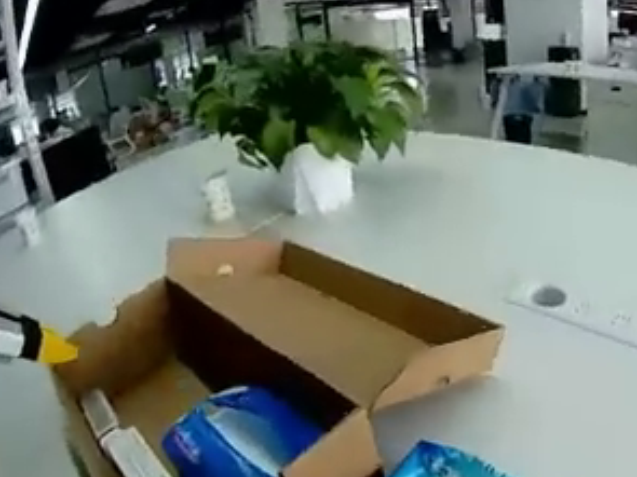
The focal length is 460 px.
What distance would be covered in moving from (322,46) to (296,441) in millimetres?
608

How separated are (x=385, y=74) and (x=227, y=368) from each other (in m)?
0.515

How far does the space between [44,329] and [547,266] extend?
1.803 feet

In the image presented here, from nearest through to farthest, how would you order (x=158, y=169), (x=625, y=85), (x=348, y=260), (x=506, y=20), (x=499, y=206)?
1. (x=348, y=260)
2. (x=499, y=206)
3. (x=158, y=169)
4. (x=625, y=85)
5. (x=506, y=20)

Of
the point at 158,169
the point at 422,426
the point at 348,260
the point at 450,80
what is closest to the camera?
the point at 422,426

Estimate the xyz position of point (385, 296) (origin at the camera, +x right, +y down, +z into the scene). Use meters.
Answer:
(0.063, 0.056, 0.428)

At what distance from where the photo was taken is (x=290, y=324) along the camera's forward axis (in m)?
0.381

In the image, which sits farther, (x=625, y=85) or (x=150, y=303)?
(x=625, y=85)

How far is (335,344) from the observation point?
36.2 cm

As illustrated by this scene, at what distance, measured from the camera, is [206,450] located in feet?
0.890

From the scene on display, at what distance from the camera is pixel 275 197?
91.3cm

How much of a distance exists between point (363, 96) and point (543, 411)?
0.494 metres

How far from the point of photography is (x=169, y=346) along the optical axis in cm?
46.5

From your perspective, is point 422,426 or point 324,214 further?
point 324,214

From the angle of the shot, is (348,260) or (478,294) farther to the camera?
(348,260)

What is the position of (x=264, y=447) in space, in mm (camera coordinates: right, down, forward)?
(-38, 127, 261)

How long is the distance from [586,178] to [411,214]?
14.47 inches

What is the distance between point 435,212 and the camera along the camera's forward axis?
0.704m

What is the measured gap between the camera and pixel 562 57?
4.299m

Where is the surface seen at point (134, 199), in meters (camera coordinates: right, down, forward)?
(-0.500, -0.114, 1.168)

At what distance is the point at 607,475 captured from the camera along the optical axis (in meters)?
0.238

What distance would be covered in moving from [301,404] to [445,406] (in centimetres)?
12.4

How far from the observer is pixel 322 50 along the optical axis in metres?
0.674
